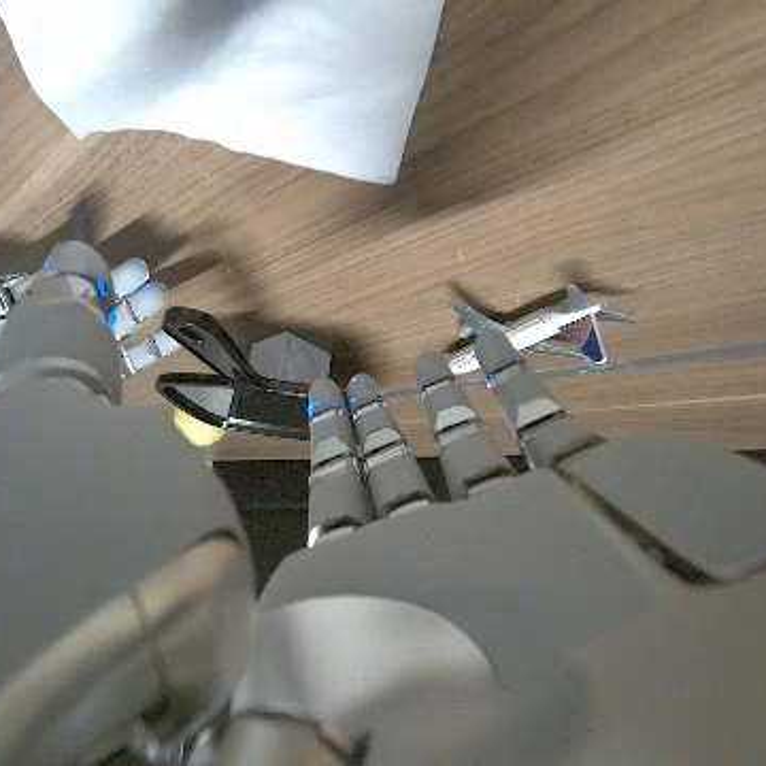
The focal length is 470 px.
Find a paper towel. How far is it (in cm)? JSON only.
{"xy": [279, 77], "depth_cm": 18.4}
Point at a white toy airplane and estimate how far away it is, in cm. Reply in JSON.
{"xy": [569, 320], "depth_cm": 27.5}
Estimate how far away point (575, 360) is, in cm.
37.1
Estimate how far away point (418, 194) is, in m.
0.23
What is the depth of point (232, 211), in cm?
26.8
